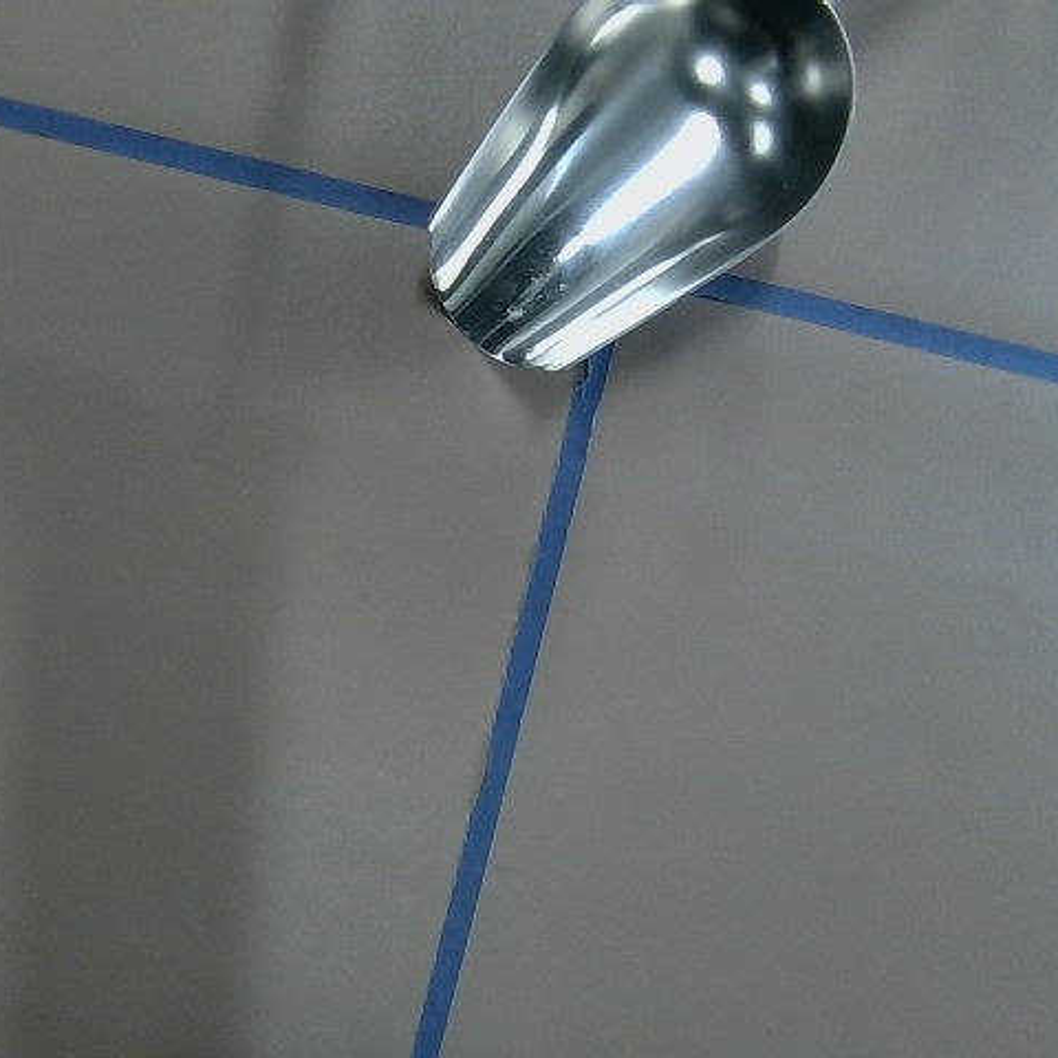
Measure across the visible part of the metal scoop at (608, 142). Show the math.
Physical size ~ 9.4 cm
Endpoints: (526, 82), (755, 249)
Apparent size = sqrt((755 - 526)**2 + (249 - 82)**2) = 283 px
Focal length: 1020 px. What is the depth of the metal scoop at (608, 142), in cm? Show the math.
Distance = focal length * physical size / apparent size = 1020 * 9.4 / 283 = 33.9 cm
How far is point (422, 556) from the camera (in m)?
0.372
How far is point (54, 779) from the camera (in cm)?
37.4
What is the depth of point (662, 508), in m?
0.373
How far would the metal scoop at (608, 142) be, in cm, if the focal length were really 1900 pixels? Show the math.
Distance = focal length * physical size / apparent size = 1900 * 9.4 / 283 = 63.1 cm
